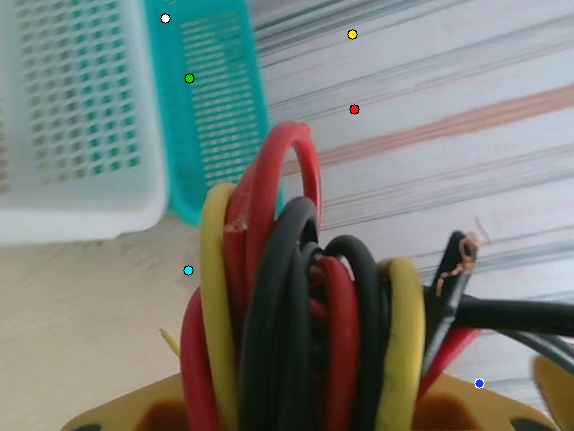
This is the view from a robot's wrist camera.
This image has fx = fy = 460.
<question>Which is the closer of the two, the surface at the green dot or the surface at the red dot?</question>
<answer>the surface at the green dot</answer>
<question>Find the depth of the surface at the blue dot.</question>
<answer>72.0 centimetres</answer>
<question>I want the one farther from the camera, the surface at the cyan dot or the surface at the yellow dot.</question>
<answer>the surface at the yellow dot</answer>
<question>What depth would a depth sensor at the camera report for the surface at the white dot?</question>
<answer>60.5 centimetres</answer>
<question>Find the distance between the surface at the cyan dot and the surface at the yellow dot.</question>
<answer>50.0 centimetres</answer>
